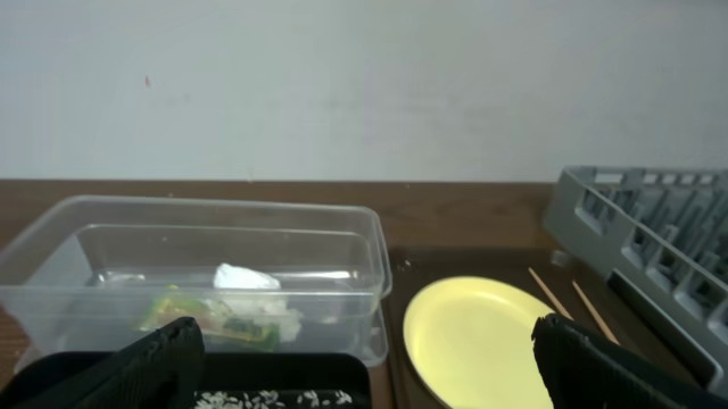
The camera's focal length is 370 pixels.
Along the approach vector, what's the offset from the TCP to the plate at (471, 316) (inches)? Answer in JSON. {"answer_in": 9.8}
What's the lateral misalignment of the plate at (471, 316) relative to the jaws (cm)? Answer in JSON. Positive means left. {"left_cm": -11.8}
